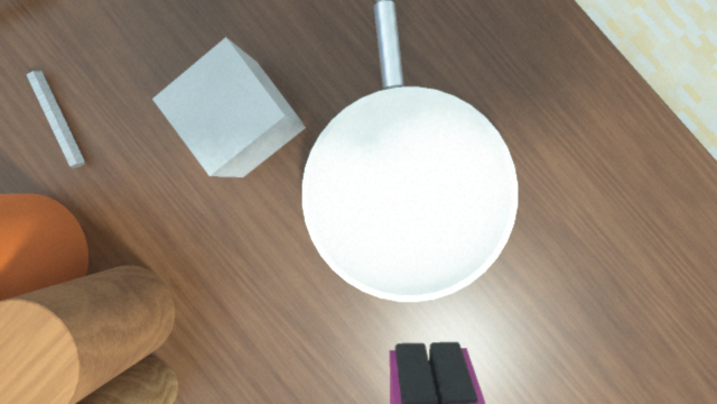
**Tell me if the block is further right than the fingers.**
no

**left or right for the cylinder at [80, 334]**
left

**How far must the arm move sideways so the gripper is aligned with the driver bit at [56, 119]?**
left: 19.9 cm

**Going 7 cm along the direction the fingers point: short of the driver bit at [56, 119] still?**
yes

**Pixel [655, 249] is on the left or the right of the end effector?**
right

